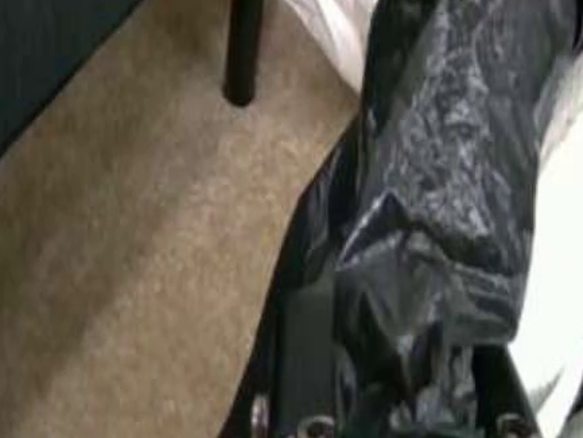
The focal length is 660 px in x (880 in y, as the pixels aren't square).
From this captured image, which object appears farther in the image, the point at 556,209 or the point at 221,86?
the point at 221,86

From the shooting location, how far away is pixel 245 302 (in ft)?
1.501

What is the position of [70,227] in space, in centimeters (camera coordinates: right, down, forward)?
(-15.1, 0.5, 45.6)

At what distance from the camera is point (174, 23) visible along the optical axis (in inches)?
21.68

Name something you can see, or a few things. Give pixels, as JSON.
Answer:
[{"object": "black bag", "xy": [450, 201]}]

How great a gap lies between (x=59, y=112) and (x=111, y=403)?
178 millimetres

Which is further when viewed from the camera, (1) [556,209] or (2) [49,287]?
(2) [49,287]

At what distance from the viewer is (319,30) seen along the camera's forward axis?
1.768 feet

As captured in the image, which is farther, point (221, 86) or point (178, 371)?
point (221, 86)

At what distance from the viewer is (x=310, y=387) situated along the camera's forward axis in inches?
4.01

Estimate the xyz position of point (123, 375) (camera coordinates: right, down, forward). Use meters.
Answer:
(-0.107, 0.075, 0.418)

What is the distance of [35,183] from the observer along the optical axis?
0.465m

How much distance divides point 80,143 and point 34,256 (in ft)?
0.251

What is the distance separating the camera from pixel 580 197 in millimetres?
176

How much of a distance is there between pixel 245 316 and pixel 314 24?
7.69 inches

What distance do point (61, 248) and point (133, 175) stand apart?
0.066 m

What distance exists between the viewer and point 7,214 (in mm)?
450

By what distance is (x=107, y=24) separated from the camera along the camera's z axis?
28.1 centimetres
